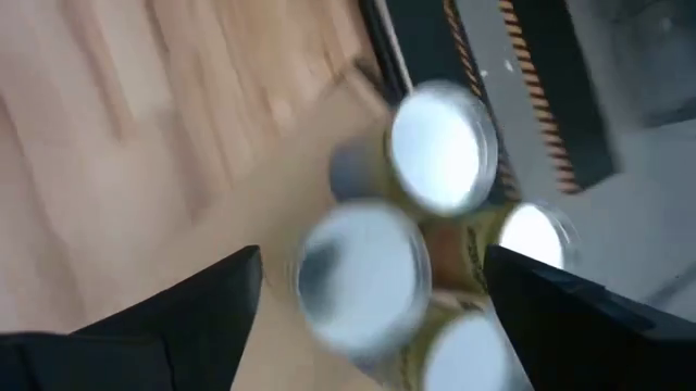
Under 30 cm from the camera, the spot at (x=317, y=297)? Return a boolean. True
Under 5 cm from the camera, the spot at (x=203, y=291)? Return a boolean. False
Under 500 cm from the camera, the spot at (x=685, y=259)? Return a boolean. True
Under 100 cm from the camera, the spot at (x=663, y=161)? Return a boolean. False
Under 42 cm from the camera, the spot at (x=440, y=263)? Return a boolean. True
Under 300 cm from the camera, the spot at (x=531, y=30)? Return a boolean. True
